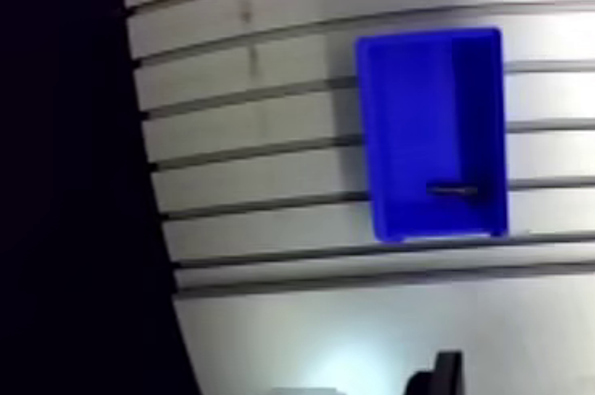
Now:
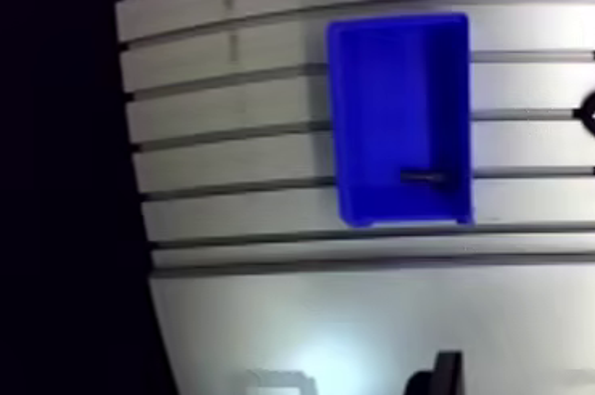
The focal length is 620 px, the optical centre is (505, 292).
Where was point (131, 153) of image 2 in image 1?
[149, 172]
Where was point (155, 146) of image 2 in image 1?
[174, 165]
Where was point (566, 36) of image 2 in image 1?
[594, 45]
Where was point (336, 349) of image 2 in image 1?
[368, 363]
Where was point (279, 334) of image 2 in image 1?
[309, 351]
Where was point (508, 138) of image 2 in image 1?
[538, 149]
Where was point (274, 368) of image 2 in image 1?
[304, 385]
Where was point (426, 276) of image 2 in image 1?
[459, 289]
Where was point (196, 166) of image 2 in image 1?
[219, 184]
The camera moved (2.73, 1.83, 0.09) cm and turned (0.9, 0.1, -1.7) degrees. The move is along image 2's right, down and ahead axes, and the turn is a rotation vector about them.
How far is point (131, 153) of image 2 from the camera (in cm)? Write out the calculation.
Same point in image 1: (149, 172)
Lens distortion: too large to triangulate
Depth by eye ≈ 50.1 cm
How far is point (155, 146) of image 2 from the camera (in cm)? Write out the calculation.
Same point in image 1: (174, 165)
Lens distortion: too large to triangulate
Depth by eye ≈ 50.4 cm
